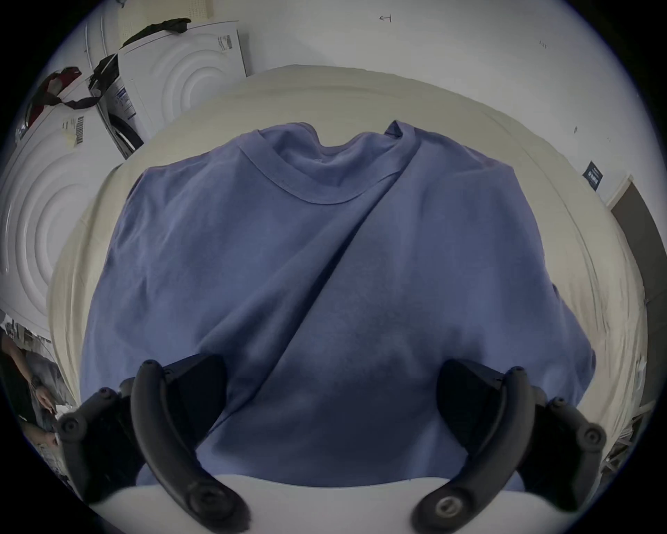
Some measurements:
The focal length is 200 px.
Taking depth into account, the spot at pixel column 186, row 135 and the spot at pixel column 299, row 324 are 0.27 m apart.
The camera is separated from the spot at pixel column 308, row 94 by 0.19 m.
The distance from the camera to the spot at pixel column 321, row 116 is 0.15 m.
